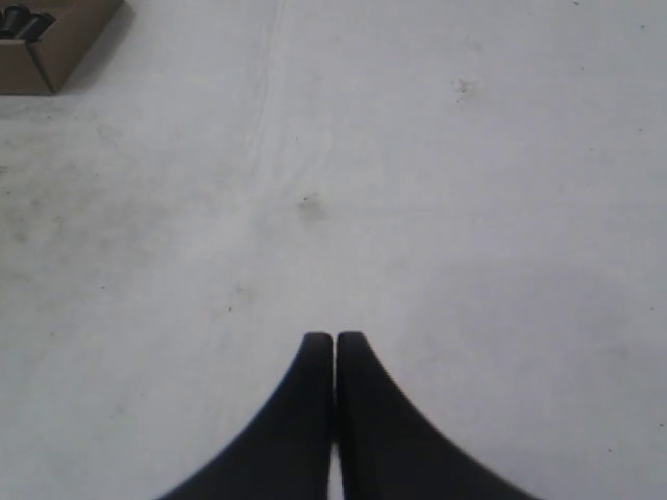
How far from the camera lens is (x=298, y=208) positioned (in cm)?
28.0

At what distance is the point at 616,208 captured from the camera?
27.7 centimetres

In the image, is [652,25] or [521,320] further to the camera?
[652,25]

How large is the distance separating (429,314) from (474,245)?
4.9 centimetres

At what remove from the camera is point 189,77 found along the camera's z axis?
1.194ft

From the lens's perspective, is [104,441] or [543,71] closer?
[104,441]

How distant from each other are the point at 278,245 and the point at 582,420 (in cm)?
15.5

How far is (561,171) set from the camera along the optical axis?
29.7 centimetres

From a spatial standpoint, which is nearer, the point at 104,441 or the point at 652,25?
the point at 104,441

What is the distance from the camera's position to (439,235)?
26.6 cm

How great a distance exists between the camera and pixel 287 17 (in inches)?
16.52

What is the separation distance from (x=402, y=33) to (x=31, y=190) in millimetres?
283

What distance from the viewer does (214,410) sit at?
20.7 centimetres

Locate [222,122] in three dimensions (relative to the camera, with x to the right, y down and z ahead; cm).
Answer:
(-7.2, -6.7, 33.0)

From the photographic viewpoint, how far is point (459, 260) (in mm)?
255

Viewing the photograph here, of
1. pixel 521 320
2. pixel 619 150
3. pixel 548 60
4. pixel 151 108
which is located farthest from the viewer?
pixel 548 60

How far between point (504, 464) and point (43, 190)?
10.67 inches

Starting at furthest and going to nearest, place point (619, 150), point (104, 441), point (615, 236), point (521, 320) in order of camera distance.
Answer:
point (619, 150)
point (615, 236)
point (521, 320)
point (104, 441)

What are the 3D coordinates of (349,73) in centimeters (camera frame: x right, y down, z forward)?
(1.1, -11.0, 36.7)

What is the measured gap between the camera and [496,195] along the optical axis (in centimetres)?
28.5

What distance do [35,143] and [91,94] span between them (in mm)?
54

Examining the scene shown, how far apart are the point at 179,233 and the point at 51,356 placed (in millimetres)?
81

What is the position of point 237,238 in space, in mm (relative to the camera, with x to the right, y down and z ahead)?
(-51, 6, 266)
